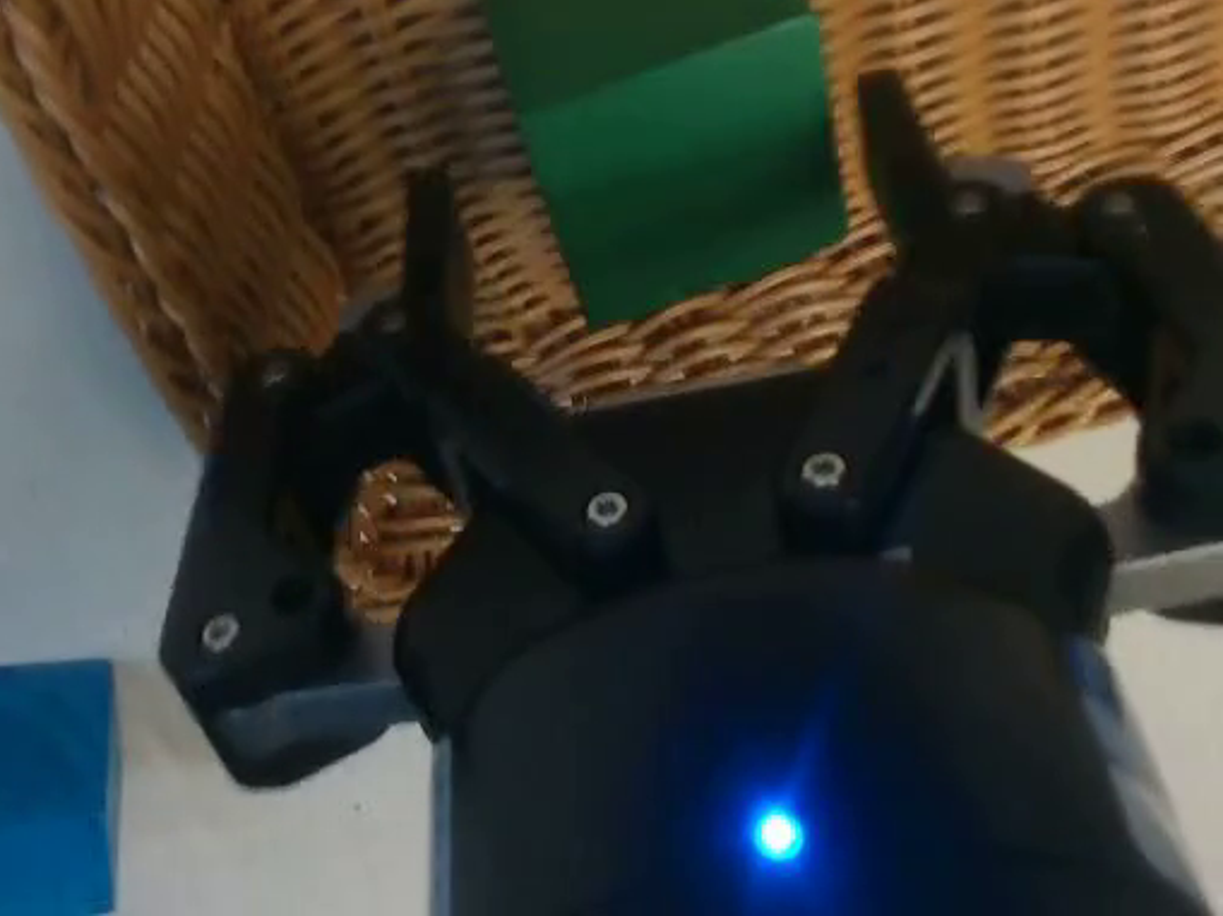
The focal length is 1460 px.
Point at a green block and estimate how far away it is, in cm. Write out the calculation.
Location: (659, 44)
Edge pixels: (529, 150), (821, 52)
Apparent size = sqrt((821 - 529)**2 + (150 - 52)**2) = 308 px
Physical size ~ 4.8 cm
Distance from the camera = focal length * physical size / apparent size = 1460 * 4.8 / 308 = 22.8 cm
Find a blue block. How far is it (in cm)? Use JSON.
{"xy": [13, 789], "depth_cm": 37.4}
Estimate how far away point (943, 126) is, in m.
0.311
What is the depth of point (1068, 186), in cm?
32.4
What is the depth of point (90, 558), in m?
0.381
